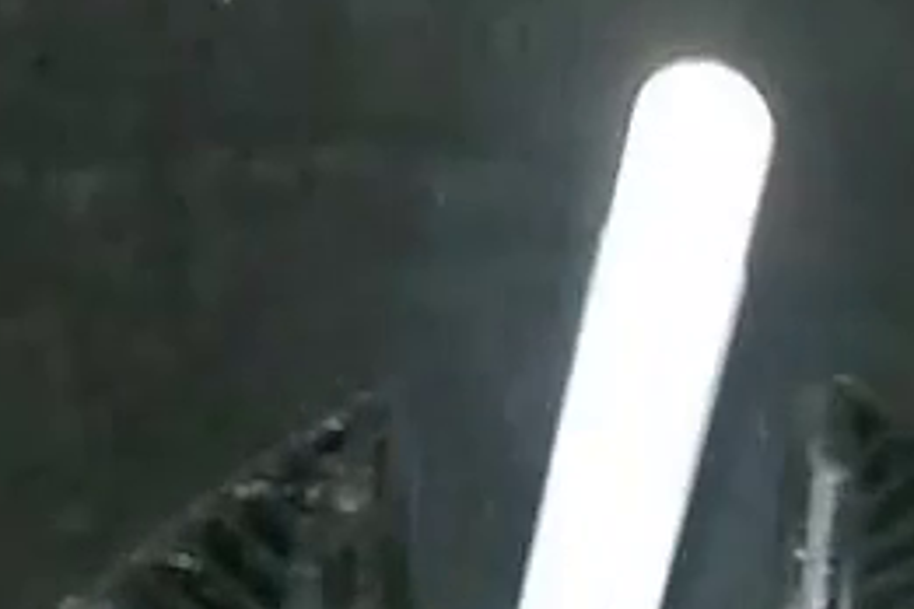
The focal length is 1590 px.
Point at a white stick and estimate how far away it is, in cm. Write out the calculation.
Position in the image: (695, 155)
Endpoints: (525, 573), (661, 606)
Apparent size = sqrt((661 - 525)^2 + (606 - 573)^2) = 140 px
Actual size: about 1.3 cm
Distance = focal length * actual size / apparent size = 1590 * 1.3 / 140 = 14.8 cm
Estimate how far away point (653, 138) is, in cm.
13.7
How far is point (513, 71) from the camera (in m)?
0.14
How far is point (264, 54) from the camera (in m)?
0.14
